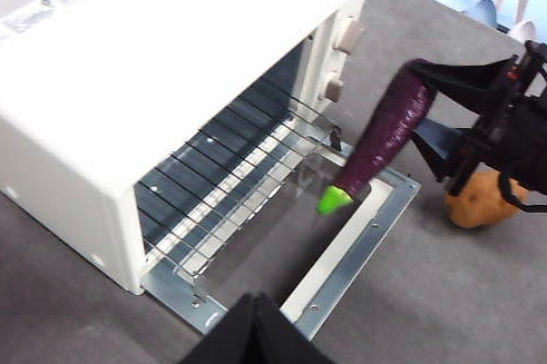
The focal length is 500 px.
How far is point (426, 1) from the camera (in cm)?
85.7
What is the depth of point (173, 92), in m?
0.40
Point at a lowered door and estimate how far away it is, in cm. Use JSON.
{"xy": [357, 242], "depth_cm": 52.9}
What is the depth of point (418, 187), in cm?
57.2
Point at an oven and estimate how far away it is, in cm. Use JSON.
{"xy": [146, 51], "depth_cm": 42.1}
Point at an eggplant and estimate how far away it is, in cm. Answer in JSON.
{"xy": [384, 137], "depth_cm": 46.1}
